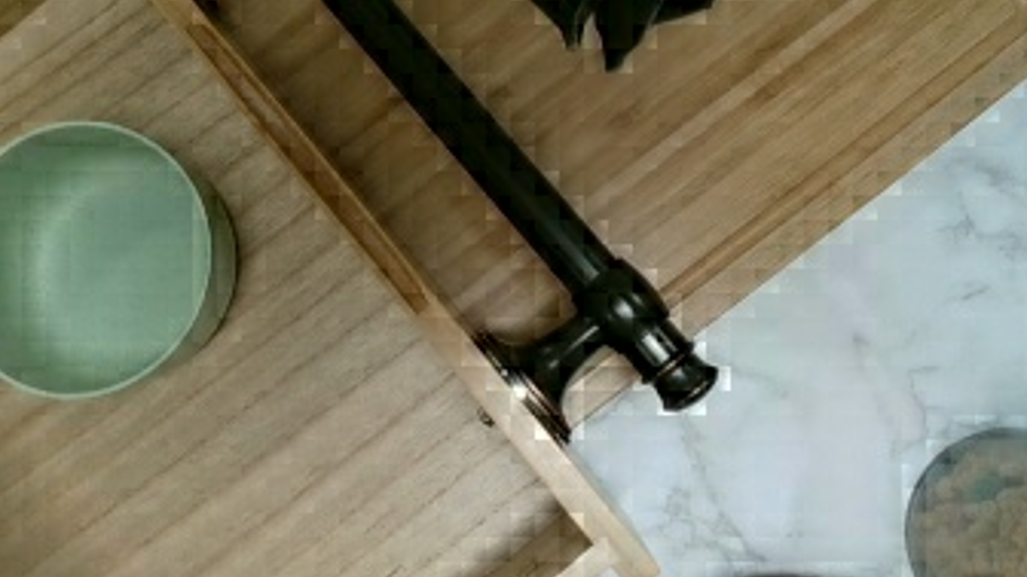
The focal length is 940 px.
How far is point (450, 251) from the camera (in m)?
0.421
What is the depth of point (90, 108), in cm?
43.0
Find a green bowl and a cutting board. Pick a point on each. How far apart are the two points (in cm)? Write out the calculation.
Green bowl: at (80, 257), depth ≈ 41.8 cm
Cutting board: at (823, 83), depth ≈ 42.1 cm
Difference across the image ≈ 33.8 cm
Depth difference = 42.1 - 41.8 = 0.3 cm
Straight-line distance = √(difference across the image² + depth difference²) = √(33.8² + 0.3²) = 33.8 cm
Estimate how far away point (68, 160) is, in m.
0.401
